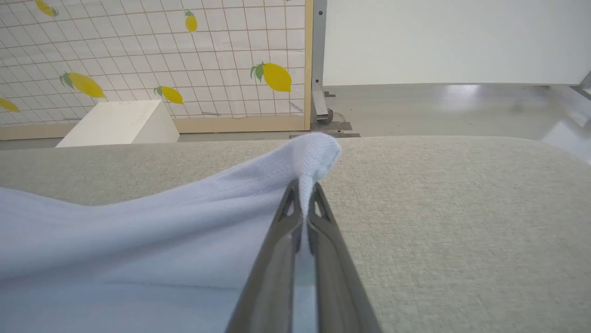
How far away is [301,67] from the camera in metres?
0.677

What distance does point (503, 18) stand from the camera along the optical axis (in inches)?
29.79

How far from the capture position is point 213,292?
0.473 feet

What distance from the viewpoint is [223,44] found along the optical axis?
0.621m

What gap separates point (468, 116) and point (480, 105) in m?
0.137

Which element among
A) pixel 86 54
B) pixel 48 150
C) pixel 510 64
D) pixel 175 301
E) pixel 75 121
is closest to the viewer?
pixel 175 301

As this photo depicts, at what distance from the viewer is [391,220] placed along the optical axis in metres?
0.179

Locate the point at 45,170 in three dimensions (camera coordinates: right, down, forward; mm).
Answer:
(-262, 4, 224)

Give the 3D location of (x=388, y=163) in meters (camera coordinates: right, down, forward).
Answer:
(0.095, -0.003, 0.232)

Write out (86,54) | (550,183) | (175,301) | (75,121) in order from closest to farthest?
(175,301)
(550,183)
(86,54)
(75,121)

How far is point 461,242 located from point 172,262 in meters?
0.205

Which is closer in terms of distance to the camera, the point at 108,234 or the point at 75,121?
the point at 108,234

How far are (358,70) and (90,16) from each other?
848 millimetres

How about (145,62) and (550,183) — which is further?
(145,62)

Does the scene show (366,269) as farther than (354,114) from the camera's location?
No

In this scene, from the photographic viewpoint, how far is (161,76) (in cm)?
68.0

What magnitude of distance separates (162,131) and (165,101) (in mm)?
99

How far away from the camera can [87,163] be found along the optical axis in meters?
0.233

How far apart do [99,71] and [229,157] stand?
2.373ft

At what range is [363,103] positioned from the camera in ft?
3.271

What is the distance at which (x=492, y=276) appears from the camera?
0.148 meters

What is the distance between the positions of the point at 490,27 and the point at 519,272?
1010 mm

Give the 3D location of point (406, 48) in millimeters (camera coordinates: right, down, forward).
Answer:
(411, -439, 833)
